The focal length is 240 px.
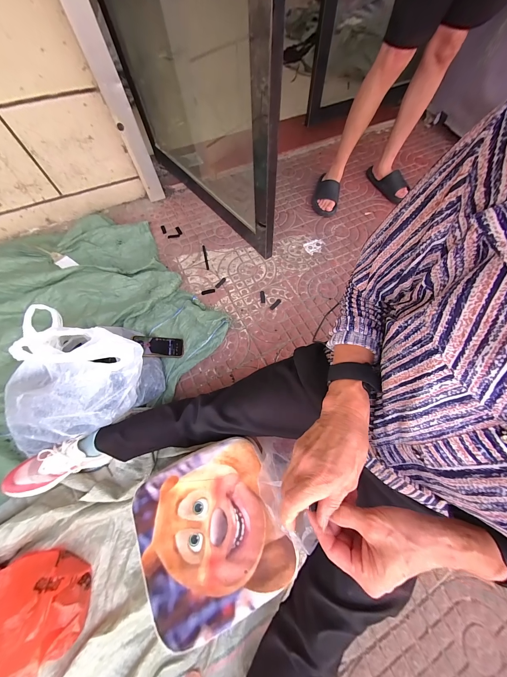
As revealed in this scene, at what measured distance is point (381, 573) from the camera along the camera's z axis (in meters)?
0.221

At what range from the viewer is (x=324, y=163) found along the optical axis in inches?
54.47

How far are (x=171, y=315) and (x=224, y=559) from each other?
2.373 ft

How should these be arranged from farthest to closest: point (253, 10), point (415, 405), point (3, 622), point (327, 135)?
point (327, 135), point (3, 622), point (253, 10), point (415, 405)

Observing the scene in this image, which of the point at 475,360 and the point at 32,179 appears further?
the point at 32,179

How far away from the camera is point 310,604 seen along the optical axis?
0.437m

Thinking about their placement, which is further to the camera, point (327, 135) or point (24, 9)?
point (327, 135)

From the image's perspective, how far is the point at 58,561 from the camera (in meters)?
0.640

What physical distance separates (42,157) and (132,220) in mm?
359

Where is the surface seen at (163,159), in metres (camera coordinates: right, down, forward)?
(-0.475, -0.967, 1.224)

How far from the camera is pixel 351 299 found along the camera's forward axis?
0.329 m

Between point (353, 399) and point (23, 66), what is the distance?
4.405 feet

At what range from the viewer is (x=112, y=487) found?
69.4 cm

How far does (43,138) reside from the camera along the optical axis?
88.7 cm

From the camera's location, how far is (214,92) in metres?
1.095

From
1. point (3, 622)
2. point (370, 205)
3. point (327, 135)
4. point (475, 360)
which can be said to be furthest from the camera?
point (327, 135)

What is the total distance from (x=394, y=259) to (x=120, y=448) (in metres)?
0.749

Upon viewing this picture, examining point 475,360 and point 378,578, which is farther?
point 378,578

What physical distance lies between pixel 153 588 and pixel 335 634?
31.0 centimetres

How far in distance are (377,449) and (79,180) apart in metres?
1.461

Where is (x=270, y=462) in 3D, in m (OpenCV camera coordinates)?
(0.036, 0.236, 0.471)

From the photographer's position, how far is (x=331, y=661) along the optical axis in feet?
1.322

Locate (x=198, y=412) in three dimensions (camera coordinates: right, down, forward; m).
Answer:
(-0.119, 0.159, 0.535)
